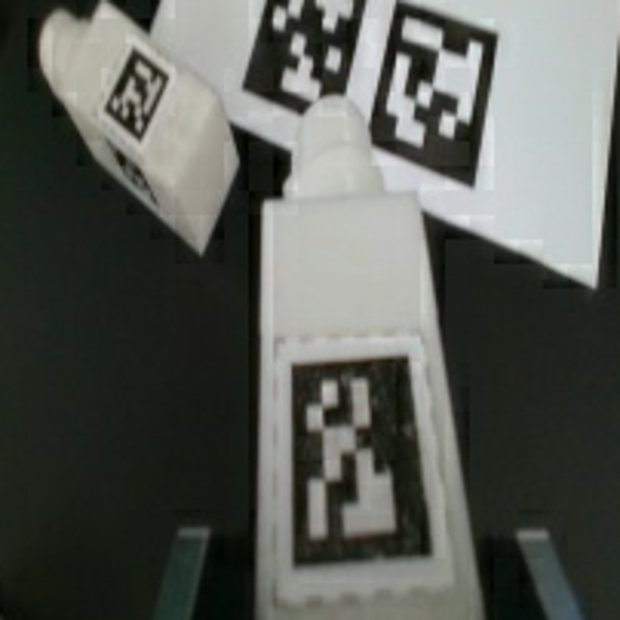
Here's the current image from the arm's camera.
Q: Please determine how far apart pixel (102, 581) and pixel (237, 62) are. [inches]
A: 5.6 in.
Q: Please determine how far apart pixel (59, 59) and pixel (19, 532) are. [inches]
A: 4.4 in.
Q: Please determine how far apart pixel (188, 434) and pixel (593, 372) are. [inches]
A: 6.2 in.
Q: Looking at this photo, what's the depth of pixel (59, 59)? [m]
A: 0.216 m.
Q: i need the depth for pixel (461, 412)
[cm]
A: 18.5 cm.
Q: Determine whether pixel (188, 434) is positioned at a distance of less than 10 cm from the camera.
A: No.
